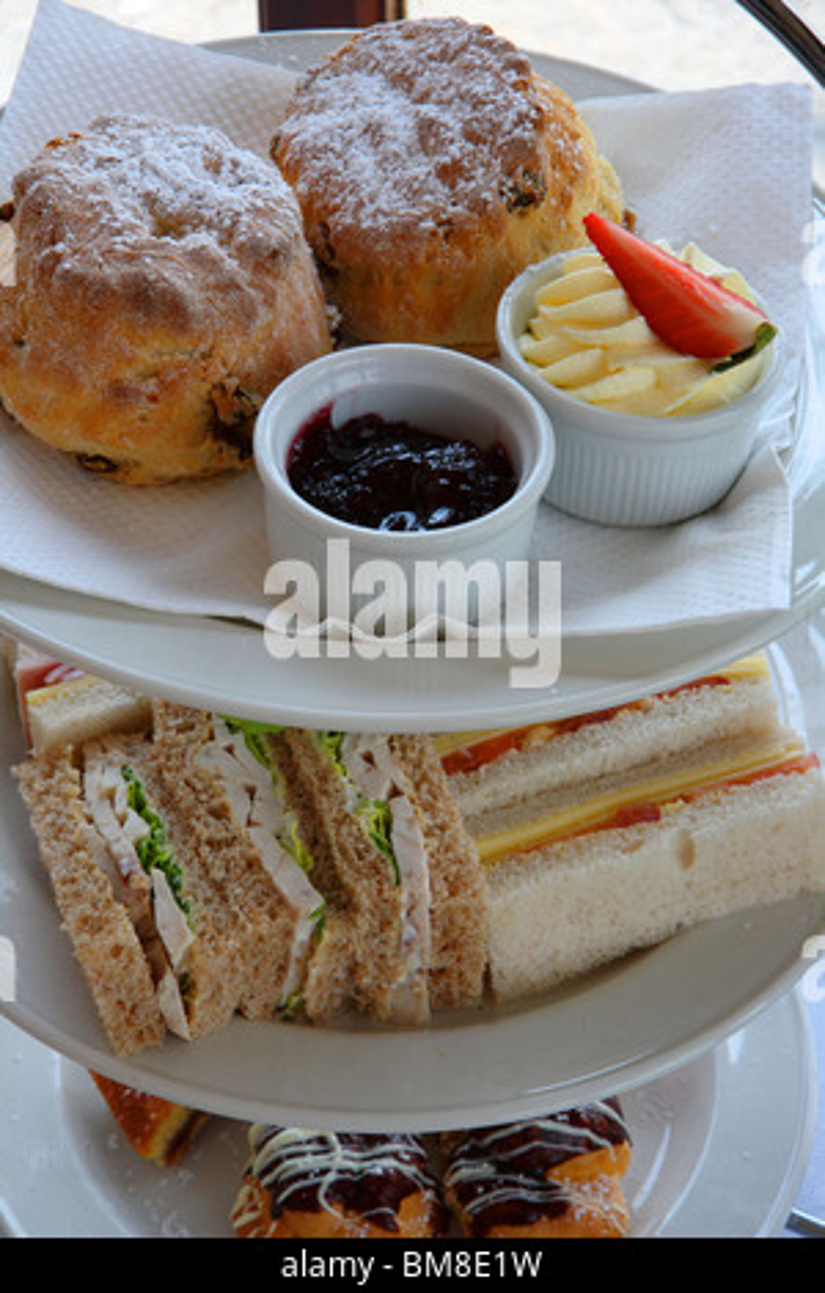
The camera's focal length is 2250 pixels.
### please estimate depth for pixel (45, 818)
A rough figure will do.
56 centimetres

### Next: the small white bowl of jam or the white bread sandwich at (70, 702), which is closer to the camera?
the small white bowl of jam

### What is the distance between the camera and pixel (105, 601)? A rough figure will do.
47 centimetres

